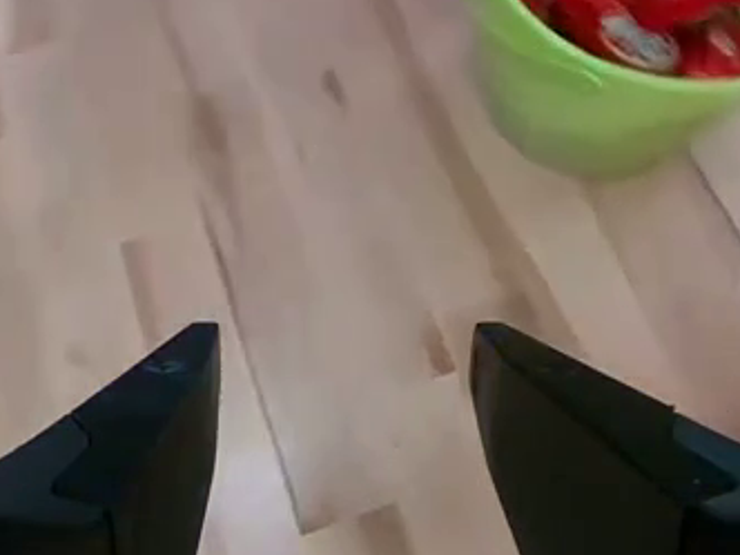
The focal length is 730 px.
Suppose the gripper extends 22 centimeters forward. Do the fingertips end up beyond the point level with the green bucket at (594, 117)? Return a boolean. true
Which way must the green bucket at (594, 117) move to be centred horizontally in the photo, right or left? left
